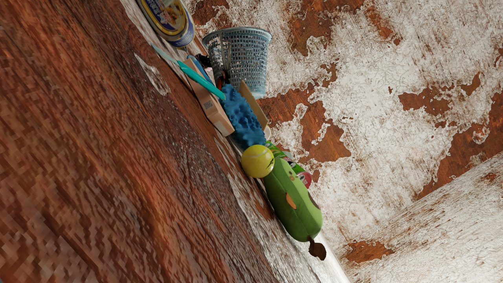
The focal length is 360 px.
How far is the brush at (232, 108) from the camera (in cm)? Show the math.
Opposite edges: (190, 55), (242, 151)
True size across the view ≈ 24.6 cm
Size in pixels = sqrt((242 - 190)^2 + (151 - 55)^2) = 109 px
Depth = focal length * true size / size in pixels = 360 * 24.6 / 109 = 81.2 cm
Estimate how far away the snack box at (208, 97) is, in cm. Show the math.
Opposite edges: (184, 60), (227, 135)
True size across the view ≈ 17.4 cm
Size in pixels = sqrt((227 - 184)^2 + (135 - 60)^2) = 86 px
Depth = focal length * true size / size in pixels = 360 * 17.4 / 86 = 72.8 cm
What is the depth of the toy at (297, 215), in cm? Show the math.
Opposite edges: (271, 171), (325, 256)
True size across the view ≈ 22.0 cm
Size in pixels = sqrt((325 - 271)^2 + (256 - 171)^2) = 101 px
Depth = focal length * true size / size in pixels = 360 * 22.0 / 101 = 78.4 cm
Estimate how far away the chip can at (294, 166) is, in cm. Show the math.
Opposite edges: (267, 140), (311, 183)
True size across the view ≈ 18.5 cm
Size in pixels = sqrt((311 - 267)^2 + (183 - 140)^2) = 62 px
Depth = focal length * true size / size in pixels = 360 * 18.5 / 62 = 107.4 cm
